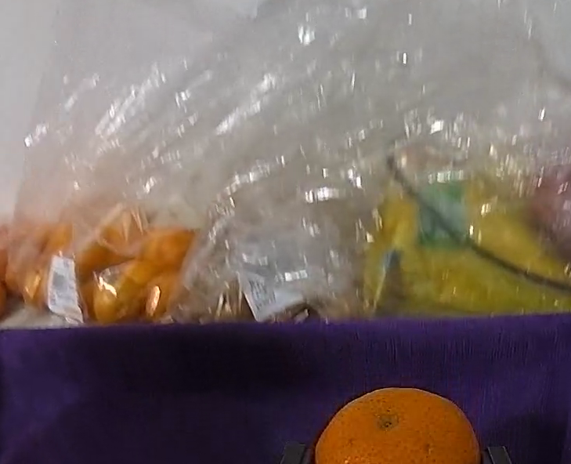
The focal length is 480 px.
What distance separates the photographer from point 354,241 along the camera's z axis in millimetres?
229

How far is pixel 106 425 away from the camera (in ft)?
0.71

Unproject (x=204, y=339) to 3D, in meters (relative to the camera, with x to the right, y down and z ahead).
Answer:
(-0.038, 0.047, 0.213)

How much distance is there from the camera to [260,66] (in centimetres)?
25.9

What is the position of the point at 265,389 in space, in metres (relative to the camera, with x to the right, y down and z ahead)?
(-0.010, 0.068, 0.204)

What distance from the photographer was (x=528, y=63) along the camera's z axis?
221mm

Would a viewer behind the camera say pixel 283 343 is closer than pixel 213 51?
Yes

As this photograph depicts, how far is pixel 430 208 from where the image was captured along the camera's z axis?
216 mm

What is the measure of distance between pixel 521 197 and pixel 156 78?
0.21 m

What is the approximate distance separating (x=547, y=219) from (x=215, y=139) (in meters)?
0.18

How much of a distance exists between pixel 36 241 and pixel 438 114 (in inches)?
11.45

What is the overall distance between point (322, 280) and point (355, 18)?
0.14m

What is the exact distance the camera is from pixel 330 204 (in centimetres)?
23.7

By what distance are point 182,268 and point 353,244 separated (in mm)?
95

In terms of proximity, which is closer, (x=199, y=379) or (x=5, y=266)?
(x=199, y=379)

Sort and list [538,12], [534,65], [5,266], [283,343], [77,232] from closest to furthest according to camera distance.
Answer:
[283,343], [534,65], [538,12], [77,232], [5,266]

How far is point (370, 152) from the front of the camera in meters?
0.23

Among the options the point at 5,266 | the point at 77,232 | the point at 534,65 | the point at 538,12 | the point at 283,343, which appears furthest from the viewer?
the point at 5,266

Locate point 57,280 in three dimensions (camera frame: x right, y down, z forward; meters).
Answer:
(-0.159, 0.025, 0.308)

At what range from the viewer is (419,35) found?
22.5 cm

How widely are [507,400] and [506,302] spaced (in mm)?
47

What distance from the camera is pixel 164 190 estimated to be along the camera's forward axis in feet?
0.96
